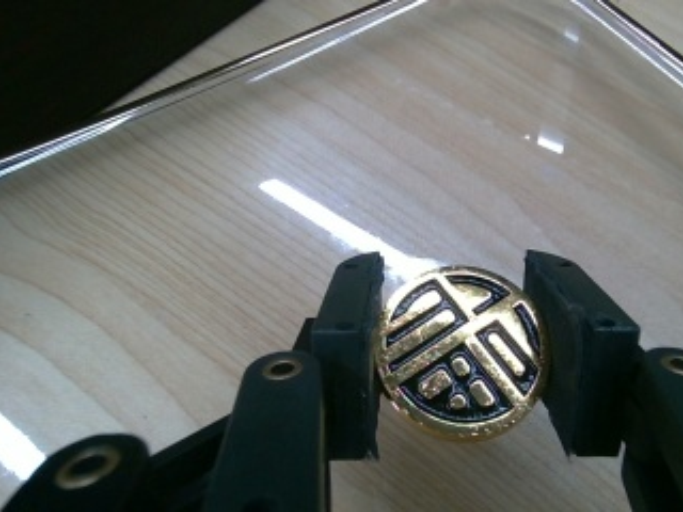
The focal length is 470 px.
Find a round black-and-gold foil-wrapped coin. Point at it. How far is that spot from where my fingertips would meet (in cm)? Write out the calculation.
Where the fingertips would meet: at (449, 282), depth ~ 11.2 cm
Round black-and-gold foil-wrapped coin: at (459, 336), depth ~ 7.4 cm
Ahead = object depth - fingertip depth = 7.4 - 11.2 = -3.8 cm
Right of the fingertips ~ -0.1 cm
Down from the fingertips ~ 0.6 cm
Total distance = sqrt(ahead**2 + right**2 + down**2) = sqrt((-3.8)**2 + (-0.1)**2 + 0.6**2) = 3.8 cm
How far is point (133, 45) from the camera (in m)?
0.152
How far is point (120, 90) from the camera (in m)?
0.158
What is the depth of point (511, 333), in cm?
7.4
